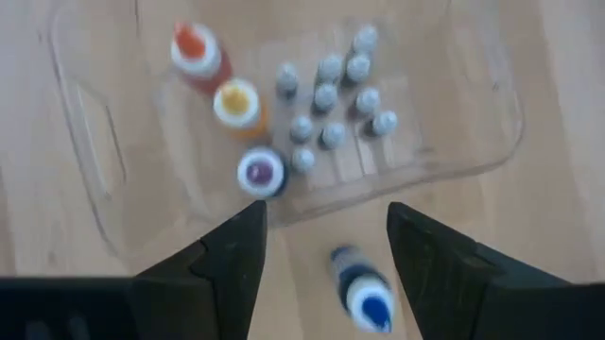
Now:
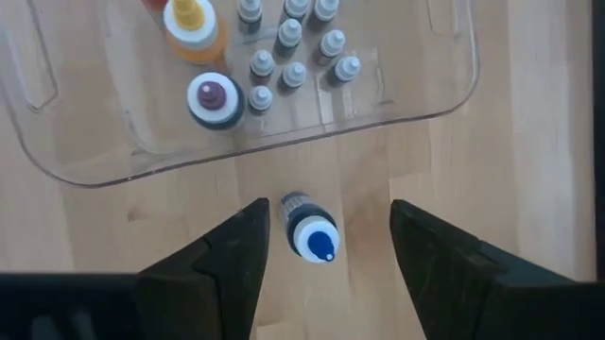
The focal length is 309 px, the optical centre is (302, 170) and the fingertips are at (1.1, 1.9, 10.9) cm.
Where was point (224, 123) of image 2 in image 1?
[271, 196]
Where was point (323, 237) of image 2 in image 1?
[378, 304]
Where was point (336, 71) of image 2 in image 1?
[373, 125]
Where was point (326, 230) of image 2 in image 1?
[380, 296]
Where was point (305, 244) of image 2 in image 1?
[360, 309]
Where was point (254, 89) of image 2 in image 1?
[297, 152]
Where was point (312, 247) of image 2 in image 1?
[367, 313]
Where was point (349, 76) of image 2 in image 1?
[387, 129]
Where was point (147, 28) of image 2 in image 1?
[196, 105]
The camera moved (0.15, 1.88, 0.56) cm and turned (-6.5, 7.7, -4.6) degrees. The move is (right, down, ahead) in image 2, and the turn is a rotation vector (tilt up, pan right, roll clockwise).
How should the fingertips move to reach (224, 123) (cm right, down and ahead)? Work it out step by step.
Match in image 1: (271, 196)
Lens distortion: small
Corrected for the turn = (271, 196) rotated by (6.5, -7.7, 4.6) degrees = (228, 157)
Disparity in y = 157 - 123 = 34 px
Pixels from centre = 157 - 170 = -13 px
Depth = (focal length * move down - pixels from centre * move ahead) / disparity = (309 * 1.88 - (-13) * 0.56) / 34 = (580.92 - (-7.28)) / 34 = 588.2 / 34 = 17.3 cm
Right of the camera = (x - centre x) * depth / focal length = (224 - 302) * 17.3 / 309 = -4.4 cm
Down from the camera = (y - centre y) * depth / focal length = (123 - 170) * 17.3 / 309 = -2.6 cm
From the fingertips = (right, down, depth) - fingertips = (-4.4, -2.6, 17.3) - (1.1, 1.9, 10.9) = (-5.5, -4.5, 6.4) cm
Is that point where the fingertips would close? no
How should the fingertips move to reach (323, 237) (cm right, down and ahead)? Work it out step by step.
Match in image 1: (378, 304)
Lens distortion: small
Corrected for the turn = (378, 304) rotated by (6.5, -7.7, 4.6) degrees = (324, 265)
Disparity in y = 265 - 237 = 28 px
Pixels from centre = 265 - 170 = 95 px
Depth = (focal length * move down - pixels from centre * move ahead) / disparity = (309 * 1.88 - 95 * 0.56) / 28 = (580.92 - 53.2) / 28 = 527.72 / 28 = 18.8 cm
Right of the camera = (x - centre x) * depth / focal length = (323 - 302) * 18.8 / 309 = 1.3 cm
Down from the camera = (y - centre y) * depth / focal length = (237 - 170) * 18.8 / 309 = 4.1 cm
From the fingertips = (right, down, depth) - fingertips = (1.3, 4.1, 18.8) - (1.1, 1.9, 10.9) = (0.2, 2.2, 7.9) cm
Is that point where the fingertips would close? no
